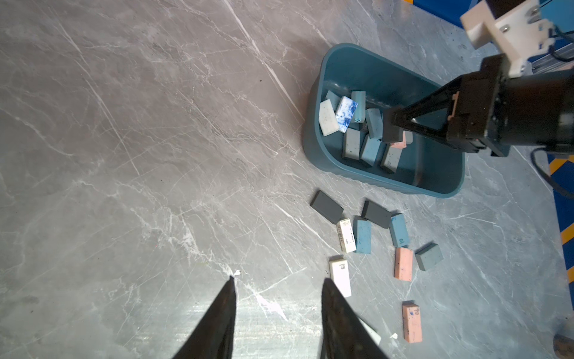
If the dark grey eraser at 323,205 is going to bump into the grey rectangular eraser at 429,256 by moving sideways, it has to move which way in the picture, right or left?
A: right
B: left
A
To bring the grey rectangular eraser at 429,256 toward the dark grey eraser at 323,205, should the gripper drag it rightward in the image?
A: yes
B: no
B
